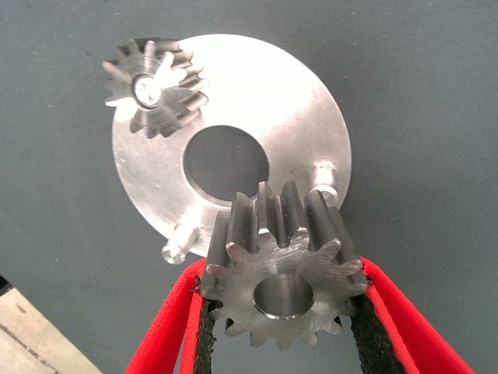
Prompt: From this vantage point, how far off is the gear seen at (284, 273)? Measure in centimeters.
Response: Maybe 7.3 centimeters.

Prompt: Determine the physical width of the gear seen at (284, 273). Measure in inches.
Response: 1.5 inches

